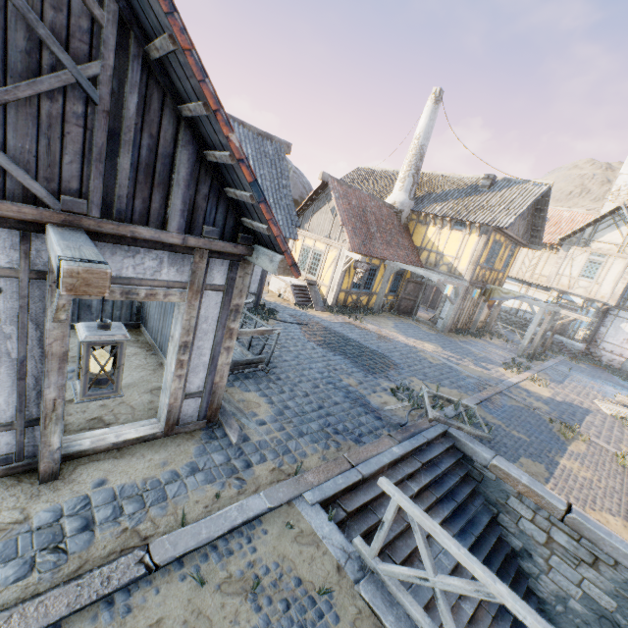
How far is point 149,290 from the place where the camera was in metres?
3.85

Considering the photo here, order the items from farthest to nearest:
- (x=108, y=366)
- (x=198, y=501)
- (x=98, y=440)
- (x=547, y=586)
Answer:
(x=547, y=586), (x=98, y=440), (x=198, y=501), (x=108, y=366)

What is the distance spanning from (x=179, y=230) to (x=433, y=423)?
6764mm

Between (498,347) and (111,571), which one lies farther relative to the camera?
(498,347)

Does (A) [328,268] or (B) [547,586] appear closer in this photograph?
(B) [547,586]

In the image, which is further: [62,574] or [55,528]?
[55,528]

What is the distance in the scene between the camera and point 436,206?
17.8 m

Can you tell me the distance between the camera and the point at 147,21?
253cm

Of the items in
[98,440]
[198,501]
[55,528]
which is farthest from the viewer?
[98,440]

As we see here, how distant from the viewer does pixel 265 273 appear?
11406mm

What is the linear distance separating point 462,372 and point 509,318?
17823 mm

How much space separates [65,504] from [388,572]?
3.67m

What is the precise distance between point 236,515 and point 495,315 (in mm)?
21137

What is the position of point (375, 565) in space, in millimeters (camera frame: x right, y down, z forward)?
(705, 2892, 3607)

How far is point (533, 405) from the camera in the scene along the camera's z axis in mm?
10484

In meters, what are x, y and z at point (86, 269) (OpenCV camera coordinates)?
(-1.44, -0.28, 2.00)

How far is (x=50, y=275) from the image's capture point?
295 cm

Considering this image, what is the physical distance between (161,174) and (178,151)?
0.29 m

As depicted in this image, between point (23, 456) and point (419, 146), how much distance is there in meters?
20.0

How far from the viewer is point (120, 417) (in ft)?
16.2

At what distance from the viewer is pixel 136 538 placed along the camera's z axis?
11.1ft

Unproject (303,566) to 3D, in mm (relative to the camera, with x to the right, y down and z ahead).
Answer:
(-117, 2881, 3580)

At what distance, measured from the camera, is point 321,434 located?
19.5 ft
